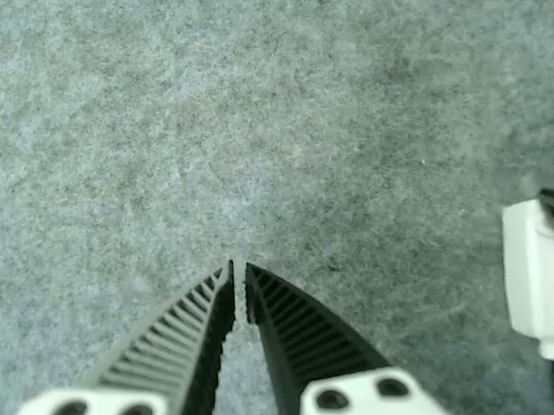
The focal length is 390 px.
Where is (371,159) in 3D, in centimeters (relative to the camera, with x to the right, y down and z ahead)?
(4.0, -1.7, 15.2)

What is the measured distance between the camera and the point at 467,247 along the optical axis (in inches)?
5.65

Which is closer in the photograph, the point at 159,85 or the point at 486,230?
the point at 486,230

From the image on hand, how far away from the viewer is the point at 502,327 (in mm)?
139

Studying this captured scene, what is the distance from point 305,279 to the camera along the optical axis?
0.485ft

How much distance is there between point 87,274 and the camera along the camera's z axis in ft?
0.519

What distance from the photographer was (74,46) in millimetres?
173

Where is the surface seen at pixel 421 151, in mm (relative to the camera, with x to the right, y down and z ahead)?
(58, -20, 150)

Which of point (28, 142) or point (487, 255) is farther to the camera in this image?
point (28, 142)

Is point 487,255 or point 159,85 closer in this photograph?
point 487,255

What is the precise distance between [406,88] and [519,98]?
0.137 feet

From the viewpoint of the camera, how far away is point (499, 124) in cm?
14.9

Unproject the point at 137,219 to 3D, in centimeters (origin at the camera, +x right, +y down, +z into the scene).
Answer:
(-5.3, 0.6, 15.9)

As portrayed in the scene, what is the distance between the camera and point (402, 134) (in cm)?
15.2

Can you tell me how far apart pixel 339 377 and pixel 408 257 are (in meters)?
0.079

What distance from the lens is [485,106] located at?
5.91 inches

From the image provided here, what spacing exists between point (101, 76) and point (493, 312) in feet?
0.591

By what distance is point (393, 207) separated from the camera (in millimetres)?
148

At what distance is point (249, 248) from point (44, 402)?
0.092 m

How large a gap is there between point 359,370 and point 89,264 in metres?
0.121
